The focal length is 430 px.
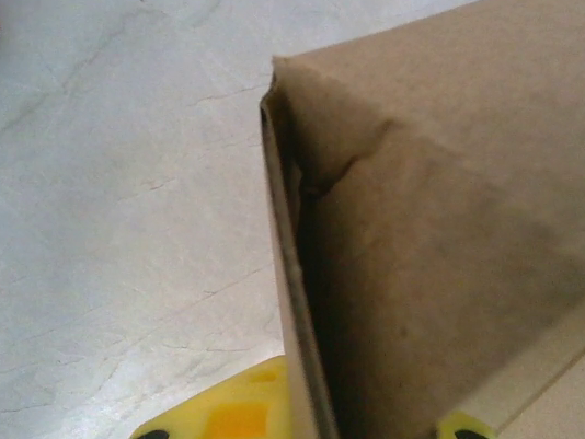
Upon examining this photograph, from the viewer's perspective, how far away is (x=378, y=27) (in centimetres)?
33.0

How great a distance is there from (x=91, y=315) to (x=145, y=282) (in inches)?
1.40

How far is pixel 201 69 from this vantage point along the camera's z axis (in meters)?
0.274

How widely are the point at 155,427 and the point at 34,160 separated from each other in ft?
0.732

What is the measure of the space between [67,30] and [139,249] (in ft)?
0.426

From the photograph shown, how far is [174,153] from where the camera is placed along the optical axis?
27.3 cm

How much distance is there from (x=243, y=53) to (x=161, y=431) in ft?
0.863

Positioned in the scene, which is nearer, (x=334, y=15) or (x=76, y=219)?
(x=76, y=219)

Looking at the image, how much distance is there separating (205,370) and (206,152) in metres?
0.149

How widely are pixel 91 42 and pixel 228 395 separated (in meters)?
0.240

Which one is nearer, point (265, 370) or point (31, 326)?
point (265, 370)

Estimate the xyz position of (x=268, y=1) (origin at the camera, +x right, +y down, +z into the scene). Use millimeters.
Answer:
(-16, -147, 289)

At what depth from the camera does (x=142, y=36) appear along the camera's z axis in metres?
0.257

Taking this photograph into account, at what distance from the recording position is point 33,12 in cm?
23.3

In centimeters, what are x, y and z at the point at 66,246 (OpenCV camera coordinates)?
(-13.1, 1.6, 25.2)

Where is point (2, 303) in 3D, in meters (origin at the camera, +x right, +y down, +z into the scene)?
(-0.160, 0.047, 0.241)

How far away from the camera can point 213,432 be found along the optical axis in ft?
0.219

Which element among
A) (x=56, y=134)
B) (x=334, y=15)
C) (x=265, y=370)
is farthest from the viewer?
(x=334, y=15)

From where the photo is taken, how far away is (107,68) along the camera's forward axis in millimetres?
251

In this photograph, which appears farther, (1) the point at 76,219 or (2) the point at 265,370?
(1) the point at 76,219

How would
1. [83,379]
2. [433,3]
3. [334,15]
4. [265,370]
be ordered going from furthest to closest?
1. [433,3]
2. [334,15]
3. [83,379]
4. [265,370]

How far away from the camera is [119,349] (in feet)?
0.890

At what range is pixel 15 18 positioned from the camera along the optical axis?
9.05 inches
